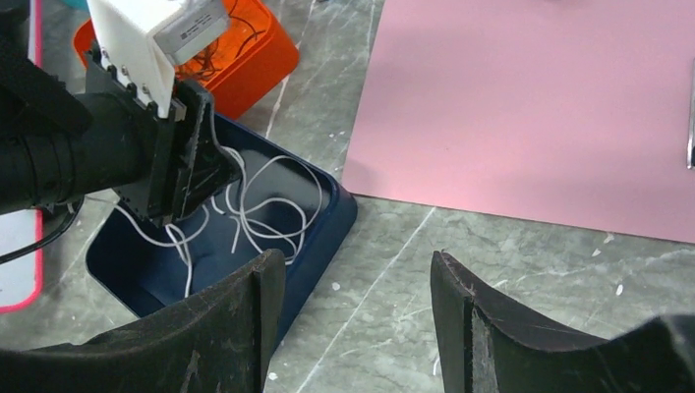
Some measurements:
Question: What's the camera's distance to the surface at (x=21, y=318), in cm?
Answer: Approximately 46.9cm.

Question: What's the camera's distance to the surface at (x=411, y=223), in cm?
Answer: Approximately 37.1cm.

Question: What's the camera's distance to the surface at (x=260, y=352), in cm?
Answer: Approximately 11.6cm.

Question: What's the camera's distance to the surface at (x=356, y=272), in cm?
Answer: Approximately 37.4cm.

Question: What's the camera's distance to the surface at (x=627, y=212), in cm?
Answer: Approximately 32.0cm.

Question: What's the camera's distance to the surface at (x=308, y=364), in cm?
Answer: Approximately 36.3cm.

